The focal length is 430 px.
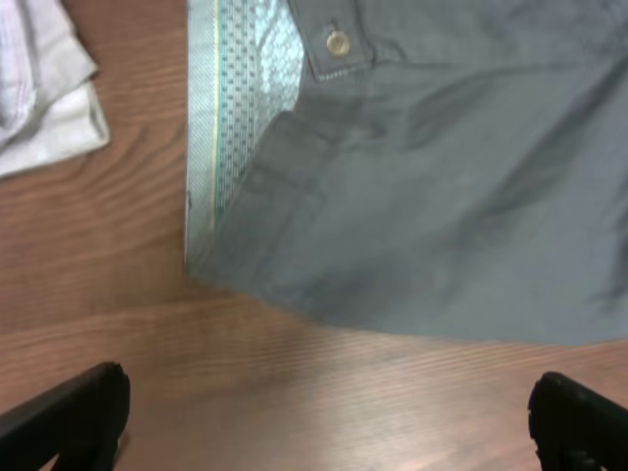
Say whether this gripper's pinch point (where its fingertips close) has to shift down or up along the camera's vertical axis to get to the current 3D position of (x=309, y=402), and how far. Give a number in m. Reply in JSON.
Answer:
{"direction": "down", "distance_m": 0.091}

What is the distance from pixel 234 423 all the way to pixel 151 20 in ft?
0.950

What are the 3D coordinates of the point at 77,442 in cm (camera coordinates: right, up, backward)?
(-4.4, -3.9, -8.1)

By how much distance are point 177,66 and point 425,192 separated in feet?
0.628

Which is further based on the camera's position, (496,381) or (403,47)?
(496,381)

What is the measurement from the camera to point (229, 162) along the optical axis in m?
0.297

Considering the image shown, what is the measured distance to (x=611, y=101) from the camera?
0.283 m

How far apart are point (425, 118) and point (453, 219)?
0.242 feet

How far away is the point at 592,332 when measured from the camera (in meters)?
0.289

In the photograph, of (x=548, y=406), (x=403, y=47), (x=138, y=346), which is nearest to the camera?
(x=548, y=406)

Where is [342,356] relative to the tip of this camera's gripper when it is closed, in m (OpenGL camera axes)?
(0.018, -0.056, -0.219)

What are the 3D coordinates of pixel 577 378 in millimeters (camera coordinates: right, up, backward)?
(206, -112, -320)

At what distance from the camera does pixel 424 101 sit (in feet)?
0.966

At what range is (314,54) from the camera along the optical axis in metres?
0.290

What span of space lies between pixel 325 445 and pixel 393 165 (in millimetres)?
216

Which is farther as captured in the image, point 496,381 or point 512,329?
point 496,381

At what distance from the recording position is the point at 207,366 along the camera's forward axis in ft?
1.028

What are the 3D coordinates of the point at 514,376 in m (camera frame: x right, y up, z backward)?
(0.155, -0.108, -0.318)

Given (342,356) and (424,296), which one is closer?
(424,296)

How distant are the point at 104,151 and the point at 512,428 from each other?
0.365m

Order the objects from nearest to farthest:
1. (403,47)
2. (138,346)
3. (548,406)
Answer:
(548,406) → (403,47) → (138,346)

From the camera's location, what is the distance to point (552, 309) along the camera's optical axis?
0.947 ft

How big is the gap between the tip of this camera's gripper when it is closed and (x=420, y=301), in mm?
209

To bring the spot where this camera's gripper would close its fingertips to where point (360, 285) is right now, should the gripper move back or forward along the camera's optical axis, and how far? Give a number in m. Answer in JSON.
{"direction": "forward", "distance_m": 0.196}

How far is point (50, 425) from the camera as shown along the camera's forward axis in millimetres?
72

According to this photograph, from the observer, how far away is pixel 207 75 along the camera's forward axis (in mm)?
290

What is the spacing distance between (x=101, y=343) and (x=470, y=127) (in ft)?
1.002
